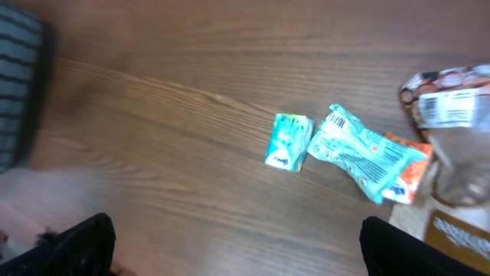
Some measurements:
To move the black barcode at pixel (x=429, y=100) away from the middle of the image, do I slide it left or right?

right

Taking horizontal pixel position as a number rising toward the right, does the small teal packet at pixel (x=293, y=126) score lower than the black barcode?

yes

